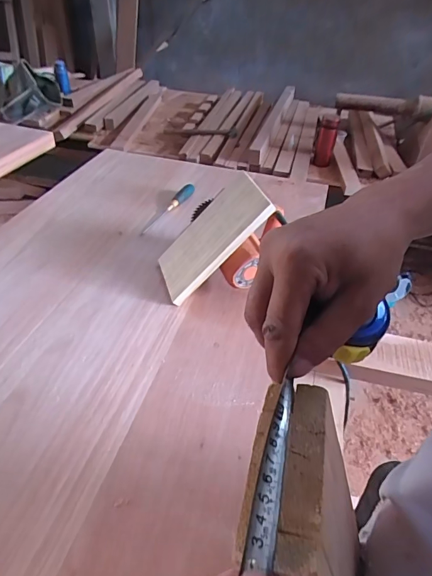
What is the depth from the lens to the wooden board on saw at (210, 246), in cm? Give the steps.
Opposite edges: (165, 283), (262, 189)
True span across the line of sight ≈ 27.1 cm
Apparent span = sqrt((262 - 165)^2 + (283 - 189)^2) = 135 px
Focal length ≈ 400 px
Depth = focal length * true span / apparent span = 400 * 27.1 / 135 = 80.3 cm
